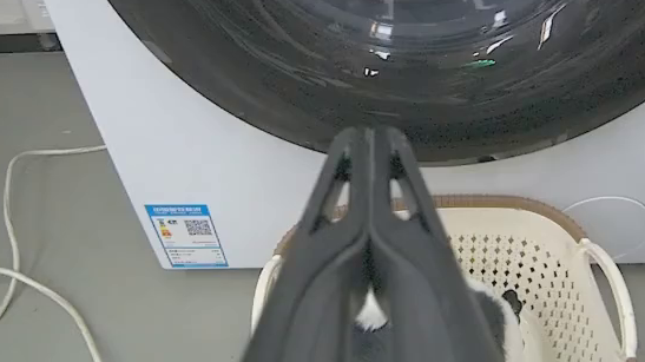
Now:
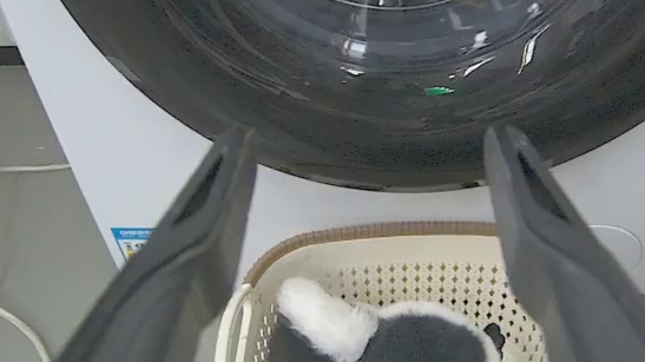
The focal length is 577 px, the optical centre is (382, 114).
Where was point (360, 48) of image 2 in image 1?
[386, 31]
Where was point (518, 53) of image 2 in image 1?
[536, 31]
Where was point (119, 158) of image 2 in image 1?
[153, 138]
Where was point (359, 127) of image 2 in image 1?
[383, 105]
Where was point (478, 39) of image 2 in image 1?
[497, 18]
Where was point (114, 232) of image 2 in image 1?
[148, 209]
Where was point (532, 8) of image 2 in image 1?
out of view
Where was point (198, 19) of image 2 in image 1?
[230, 5]
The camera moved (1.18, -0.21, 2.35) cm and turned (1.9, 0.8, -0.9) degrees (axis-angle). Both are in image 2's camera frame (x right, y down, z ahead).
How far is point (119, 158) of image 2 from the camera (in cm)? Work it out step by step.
Match in image 1: (153, 138)
Lens distortion: small
Without the rotation = (153, 138) rotated by (-1.9, -0.8, 0.9) degrees = (143, 154)
Shift in x = 143 − 119 = 24 px
Pixels from centre = 143 − 382 = -239 px
Depth = (focal length × move right − pixels from centre × move ahead) ÷ shift = (577 × 1.18 − (-239) × 2.35) ÷ 24 = (680.86 − (-561.65)) ÷ 24 = 1242.51 ÷ 24 = 51.8 cm
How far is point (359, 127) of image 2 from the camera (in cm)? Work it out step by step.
Match in image 1: (383, 105)
Lens distortion: small
Without the rotation = (383, 105) rotated by (-1.9, -0.8, 0.9) degrees = (375, 124)
Shift in x = 375 − 359 = 16 px
Pixels from centre = 375 − 382 = -7 px
Depth = (focal length × move right − pixels from centre × move ahead) ÷ shift = (577 × 1.18 − (-7) × 2.35) ÷ 16 = (680.86 − (-16.45)) ÷ 16 = 697.31 ÷ 16 = 43.6 cm
